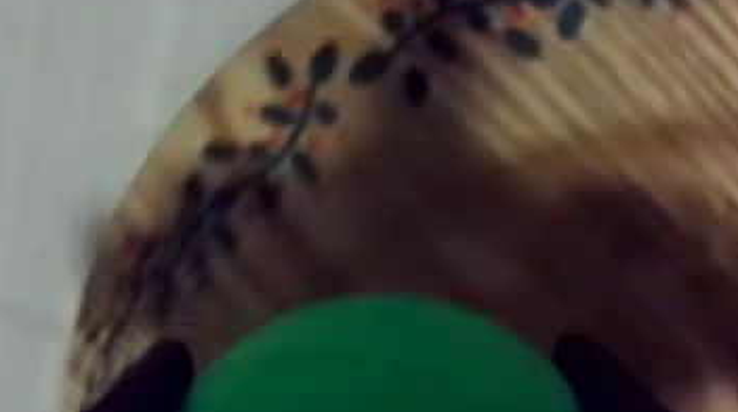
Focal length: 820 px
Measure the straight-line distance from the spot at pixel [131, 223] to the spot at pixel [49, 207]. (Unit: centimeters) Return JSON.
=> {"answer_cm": 2.9}
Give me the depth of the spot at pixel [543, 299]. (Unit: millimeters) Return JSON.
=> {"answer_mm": 167}
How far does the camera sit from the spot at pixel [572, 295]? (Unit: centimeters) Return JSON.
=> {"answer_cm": 16.6}
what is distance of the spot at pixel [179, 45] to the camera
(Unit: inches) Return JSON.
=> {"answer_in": 7.1}
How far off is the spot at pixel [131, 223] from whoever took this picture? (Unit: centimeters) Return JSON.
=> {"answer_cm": 18.5}
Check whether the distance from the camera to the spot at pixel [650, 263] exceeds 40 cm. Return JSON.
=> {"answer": false}
